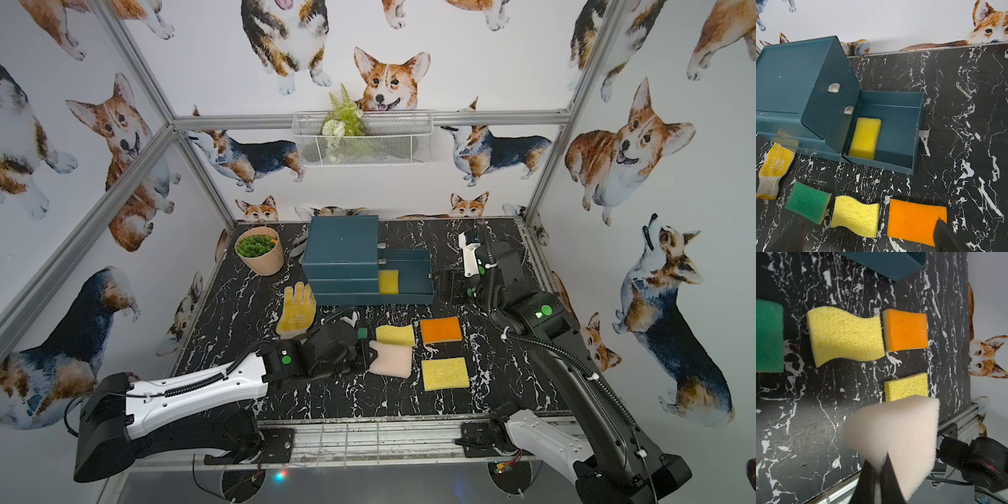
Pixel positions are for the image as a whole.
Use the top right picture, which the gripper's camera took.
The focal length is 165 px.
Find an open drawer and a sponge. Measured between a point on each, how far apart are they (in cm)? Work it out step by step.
Open drawer: at (898, 133), depth ≈ 44.7 cm
Sponge: at (866, 135), depth ≈ 45.1 cm
Gap in the image plane ≈ 8.8 cm
Depth gap = 45.1 - 44.7 = 0.4 cm
Total distance = √(gap in the image plane² + depth gap²) = √(8.8² + 0.4²) = 8.8 cm
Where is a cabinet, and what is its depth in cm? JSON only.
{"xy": [779, 82], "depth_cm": 32.5}
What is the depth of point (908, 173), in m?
0.389
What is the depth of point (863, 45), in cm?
62.4
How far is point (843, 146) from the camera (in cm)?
39.6
